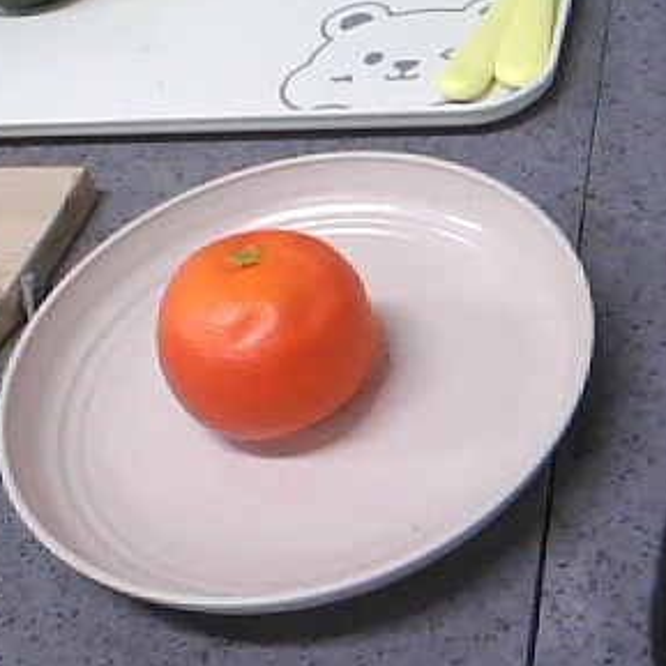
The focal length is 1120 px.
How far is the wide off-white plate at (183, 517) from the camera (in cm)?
34.9
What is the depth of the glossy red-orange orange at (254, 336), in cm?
34.6
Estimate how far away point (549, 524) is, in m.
0.321
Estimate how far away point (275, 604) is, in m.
0.296
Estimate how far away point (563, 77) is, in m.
0.477
